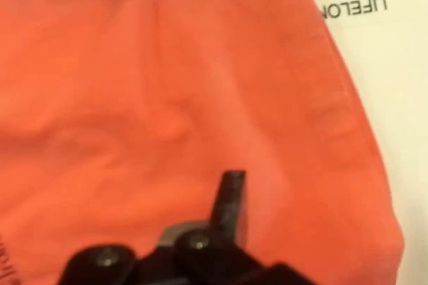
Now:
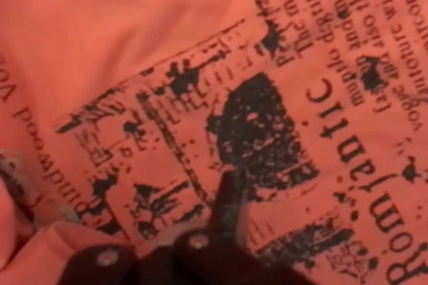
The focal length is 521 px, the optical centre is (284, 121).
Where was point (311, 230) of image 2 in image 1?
out of view
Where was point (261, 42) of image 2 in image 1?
out of view
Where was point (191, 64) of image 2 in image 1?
out of view
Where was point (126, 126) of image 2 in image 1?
out of view
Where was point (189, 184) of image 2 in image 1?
out of view
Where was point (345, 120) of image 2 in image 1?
out of view
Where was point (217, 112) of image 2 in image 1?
out of view
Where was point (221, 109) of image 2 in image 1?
out of view
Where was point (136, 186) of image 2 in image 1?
out of view
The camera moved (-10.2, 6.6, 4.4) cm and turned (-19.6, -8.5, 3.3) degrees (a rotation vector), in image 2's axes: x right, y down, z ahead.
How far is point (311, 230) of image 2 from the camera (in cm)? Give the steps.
In image 1: out of view, so can't triangulate
Depth ≈ 22.9 cm
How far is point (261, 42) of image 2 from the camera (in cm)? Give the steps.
In image 1: out of view, so can't triangulate
Depth ≈ 20.6 cm
